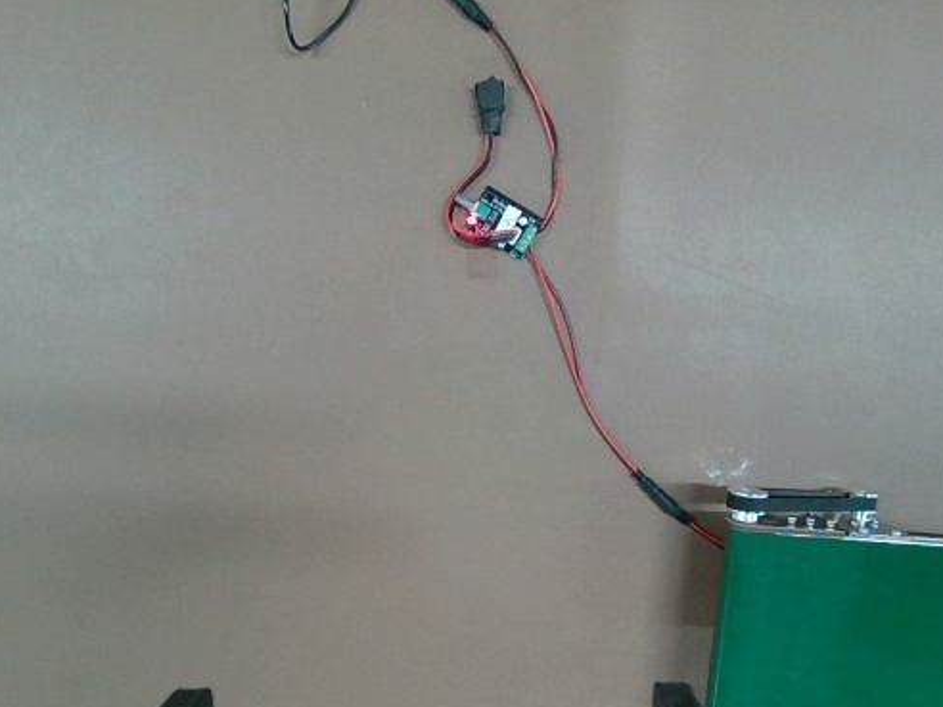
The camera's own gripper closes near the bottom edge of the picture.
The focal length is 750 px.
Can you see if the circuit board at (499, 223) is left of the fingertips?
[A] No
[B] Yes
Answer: A
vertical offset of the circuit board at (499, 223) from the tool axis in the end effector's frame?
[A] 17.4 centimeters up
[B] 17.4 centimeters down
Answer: A
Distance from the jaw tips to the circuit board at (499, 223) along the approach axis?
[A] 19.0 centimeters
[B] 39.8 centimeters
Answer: B
